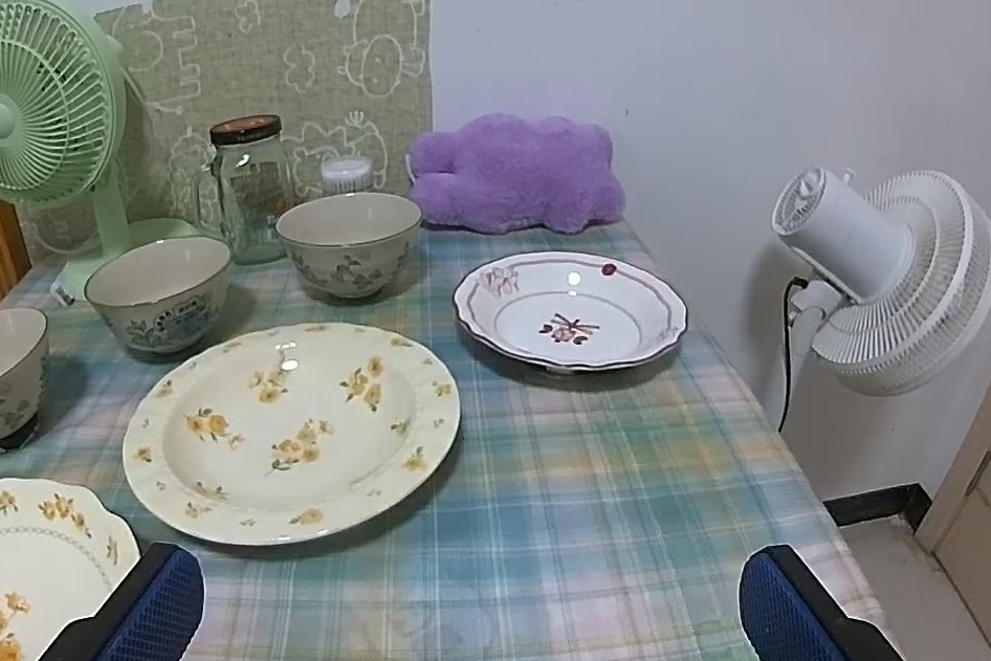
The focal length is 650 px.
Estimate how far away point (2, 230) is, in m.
0.66
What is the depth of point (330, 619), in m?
0.29
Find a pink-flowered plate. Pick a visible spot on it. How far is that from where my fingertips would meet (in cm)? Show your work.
Where the fingertips would meet: at (476, 544), depth ~ 12.9 cm
Pink-flowered plate: at (559, 312), depth ~ 51.9 cm
Forward = object depth - fingertip depth = 51.9 - 12.9 = 39.0 cm
Right of the fingertips ~ 7.1 cm
Down from the fingertips ~ -8.0 cm
Distance = sqrt(forward**2 + right**2 + down**2) = sqrt(39.0**2 + 7.1**2 + (-8.0)**2) = 40.4 cm
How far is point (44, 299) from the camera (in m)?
0.58
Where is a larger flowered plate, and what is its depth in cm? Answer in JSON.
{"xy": [286, 435], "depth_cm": 39.8}
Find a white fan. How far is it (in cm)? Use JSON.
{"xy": [903, 288], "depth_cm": 59.2}
